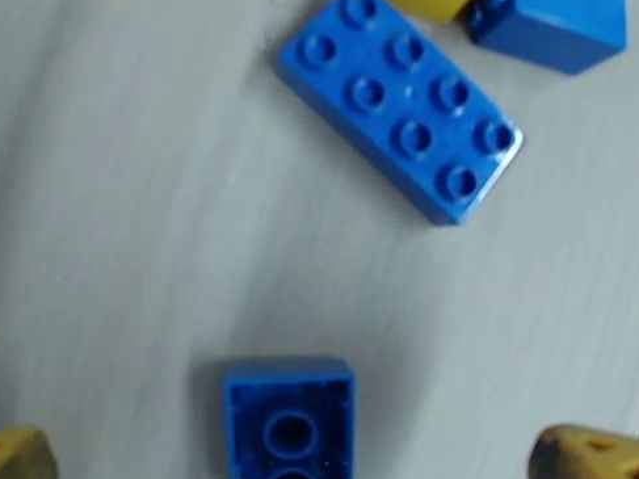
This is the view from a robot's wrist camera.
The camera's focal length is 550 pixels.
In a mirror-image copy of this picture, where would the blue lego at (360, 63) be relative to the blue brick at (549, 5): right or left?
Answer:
Right
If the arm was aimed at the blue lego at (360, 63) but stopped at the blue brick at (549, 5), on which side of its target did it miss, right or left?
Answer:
Right
